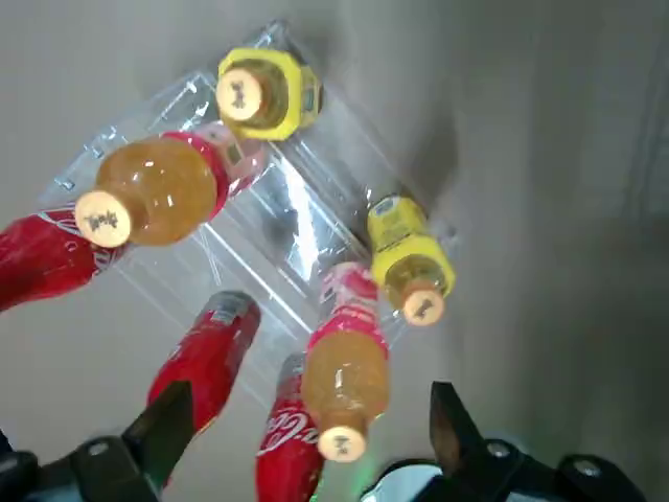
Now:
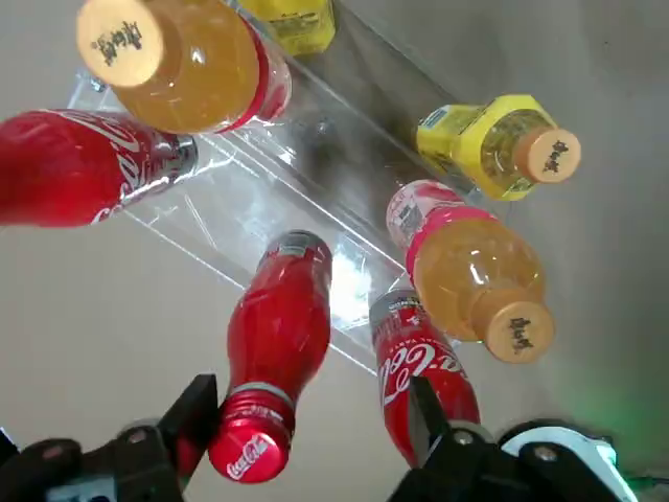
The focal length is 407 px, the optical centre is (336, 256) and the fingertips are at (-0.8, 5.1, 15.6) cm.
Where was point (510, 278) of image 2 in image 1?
[359, 396]
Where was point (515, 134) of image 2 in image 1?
[407, 277]
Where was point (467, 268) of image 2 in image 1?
[336, 376]
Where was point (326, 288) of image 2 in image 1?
[241, 352]
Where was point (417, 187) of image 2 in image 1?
[347, 271]
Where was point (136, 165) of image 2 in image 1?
[109, 255]
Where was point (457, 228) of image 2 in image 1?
[342, 338]
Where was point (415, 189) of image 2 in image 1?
[344, 273]
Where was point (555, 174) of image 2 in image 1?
[421, 320]
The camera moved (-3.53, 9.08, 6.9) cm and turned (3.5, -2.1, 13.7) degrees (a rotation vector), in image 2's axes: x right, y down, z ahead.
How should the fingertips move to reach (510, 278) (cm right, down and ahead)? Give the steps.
Same point in image 1: (359, 396)
Lens distortion: small
With the camera's turn undone = (359, 396) rotated by (-3.5, 2.1, -13.7) degrees = (411, 413)
Shift in y = 413 - 278 = 135 px
Pixels from centre = 413 - 256 = 157 px
Depth = (focal length × move down - pixels from centre × move ahead) / shift = (407 × 9.08 - 157 × 6.9) / 135 = (3695.56 - 1083.3) / 135 = 2612.26 / 135 = 19.4 cm
Right of the camera = (x - centre x) × depth / focal length = (510 - 336) × 19.4 / 407 = 8.3 cm
Down from the camera = (y - centre y) × depth / focal length = (278 - 256) × 19.4 / 407 = 1.0 cm
From the fingertips = (right, down, depth) - fingertips = (8.3, 1.0, 19.4) - (-0.8, 5.1, 15.6) = (9.1, -4.1, 3.8) cm
Between the fingers? no
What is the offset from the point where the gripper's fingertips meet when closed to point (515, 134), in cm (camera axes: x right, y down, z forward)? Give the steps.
Same point in image 1: (407, 277)
Lens distortion: small
With the camera's turn undone = (407, 277) rotated by (-3.5, 2.1, -13.7) degrees = (429, 283)
Shift in y = 283 - 134 = 149 px
Pixels from centre = 283 - 256 = 27 px
Depth = (focal length × move down - pixels from centre × move ahead) / shift = (407 × 9.08 - 27 × 6.9) / 149 = (3695.56 - 186.3) / 149 = 3509.26 / 149 = 23.6 cm
Right of the camera ≈ 10.5 cm
Down from the camera ≈ -7.2 cm
From the fingertips = (right, down, depth) - fingertips = (10.5, -7.2, 23.6) - (-0.8, 5.1, 15.6) = (11.3, -12.3, 8.0) cm
Between the fingers? no
